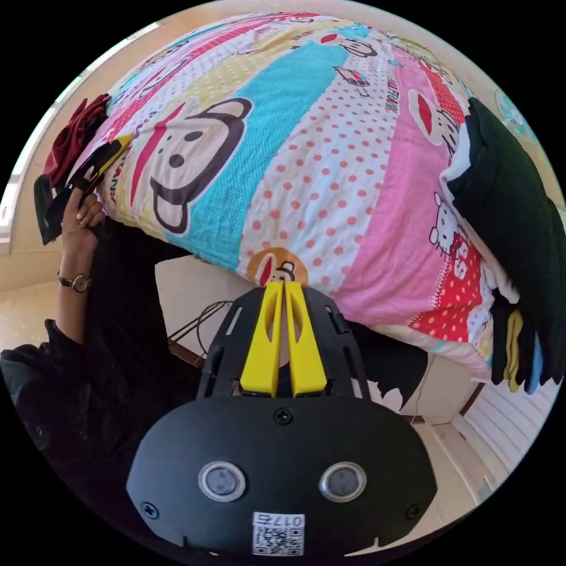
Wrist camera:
Prompt: Please give distance of the surface at (x=395, y=165) from the surface at (x=228, y=265). Use inches. Answer in a sentence.
Response: My estimate is 7.4 inches.

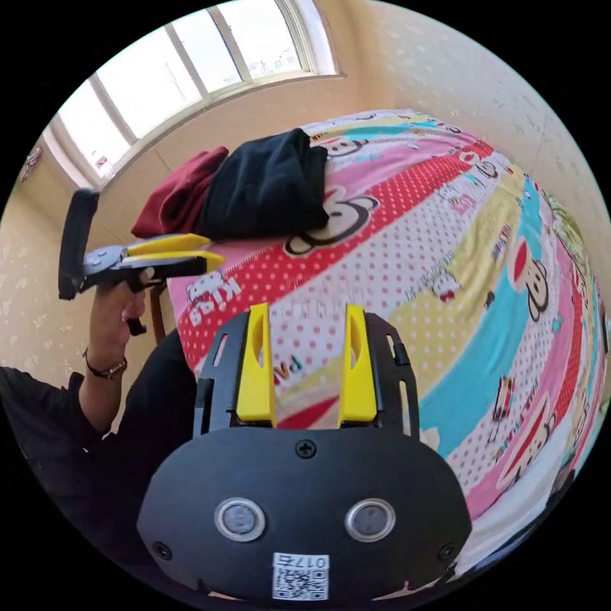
Prompt: Please give distance of the surface at (x=312, y=221) from the surface at (x=430, y=252). Use inches. Answer in a sentence.
Response: My estimate is 7.5 inches.

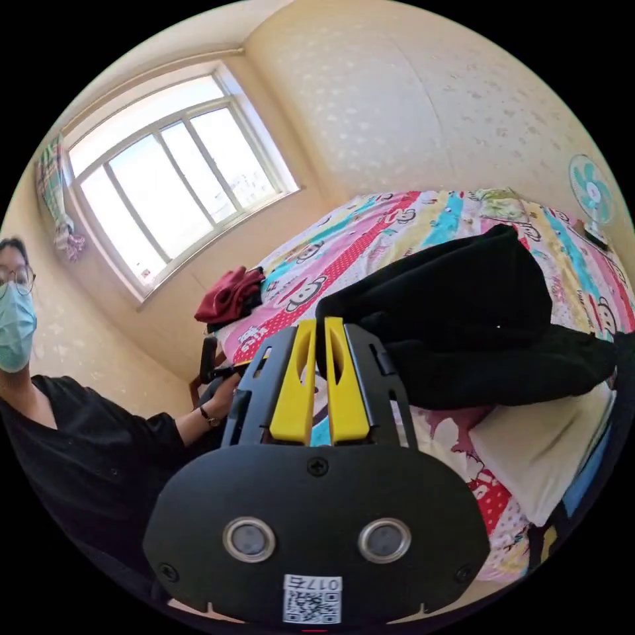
Prompt: Please give distance of the surface at (x=374, y=405) from the surface at (x=368, y=194). Use inches. Answer in a sentence.
Response: My estimate is 66.8 inches.

